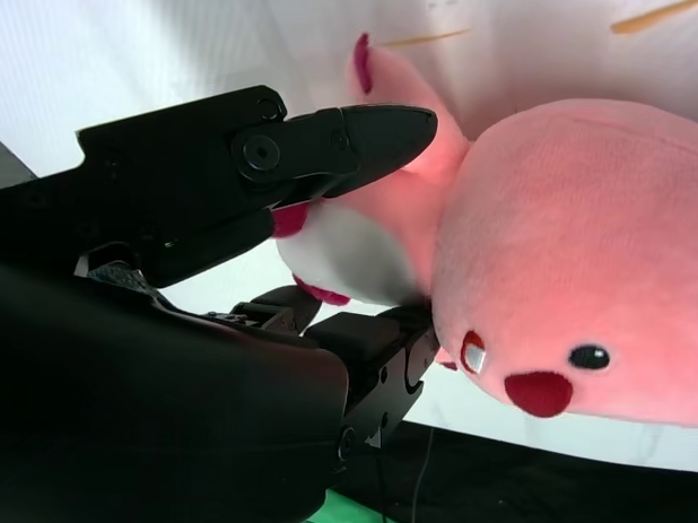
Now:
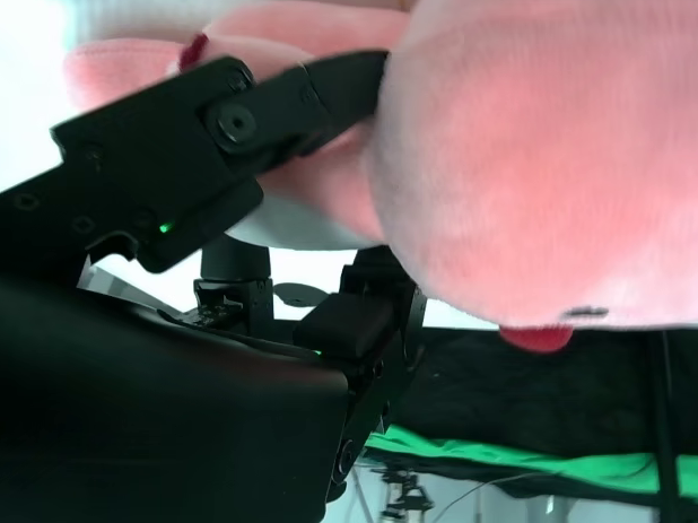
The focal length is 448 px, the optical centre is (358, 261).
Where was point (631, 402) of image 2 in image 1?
out of view
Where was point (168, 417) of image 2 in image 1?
on the gripper
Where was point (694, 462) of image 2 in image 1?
out of view
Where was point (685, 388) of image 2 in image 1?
out of view
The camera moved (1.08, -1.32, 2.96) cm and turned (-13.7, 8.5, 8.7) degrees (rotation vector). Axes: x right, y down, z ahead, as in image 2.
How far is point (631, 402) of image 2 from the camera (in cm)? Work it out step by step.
In image 1: out of view, so can't triangulate
Estimated depth: about 58.9 cm
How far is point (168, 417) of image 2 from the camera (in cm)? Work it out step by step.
In image 1: it moves with the camera, so can't triangulate
Estimated depth: about 6.0 cm
